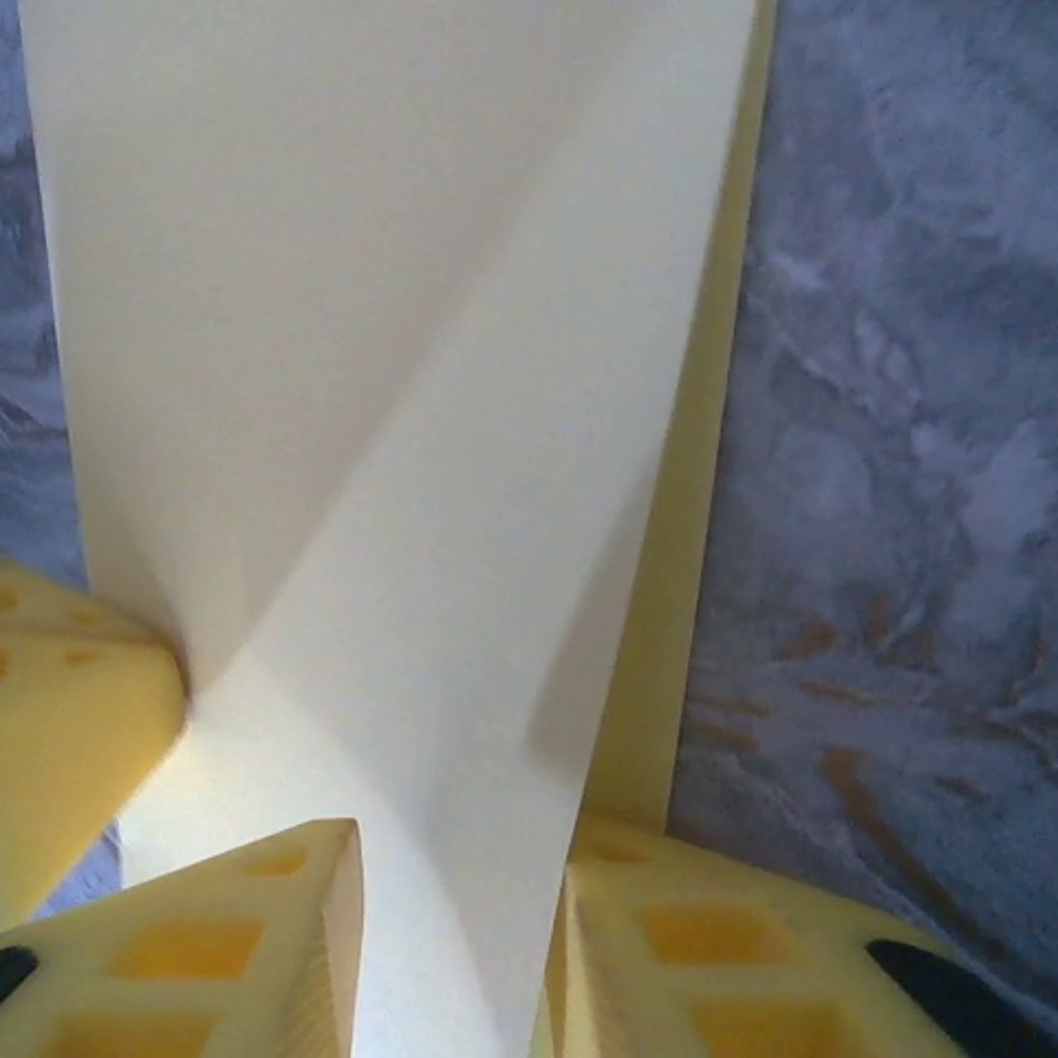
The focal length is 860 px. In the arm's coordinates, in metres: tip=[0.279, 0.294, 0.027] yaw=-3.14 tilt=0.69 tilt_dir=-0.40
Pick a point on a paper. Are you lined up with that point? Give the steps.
Paper: at (395, 265)
Going straight down, the gripper lands at: (502, 817)
Gap right in the image ≈ -0.012 m
Gap up in the image ≈ 0.063 m
Image right, in the arm's axes = (cos(yaw), sin(yaw)) = (cos(-3.14), sin(-3.14)) = (-1.000, -0.002)
Image up, in the arm's axes = (-sin(yaw), cos(yaw)) = (0.002, -1.000)
Move = gap right * image right + gap up * image up = -0.012 * (-1.000, -0.002) + 0.063 * (0.002, -1.000) = (0.012, -0.063) m
Target = tip + move = (0.279, 0.294) + (0.012, -0.063) = (0.291, 0.231) m
Length of the move = sqrt(0.012^2 + (-0.063)^2) = 0.064 m
Lined up (within 0.02 m)? 0.064 >= 0.02, so no
